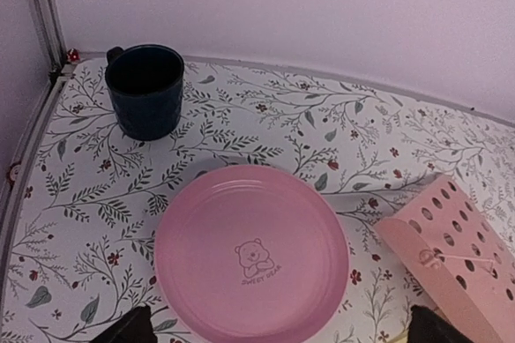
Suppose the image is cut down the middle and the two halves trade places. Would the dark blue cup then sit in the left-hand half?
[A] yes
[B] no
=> B
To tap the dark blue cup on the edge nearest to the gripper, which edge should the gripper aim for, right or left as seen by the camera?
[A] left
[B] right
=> B
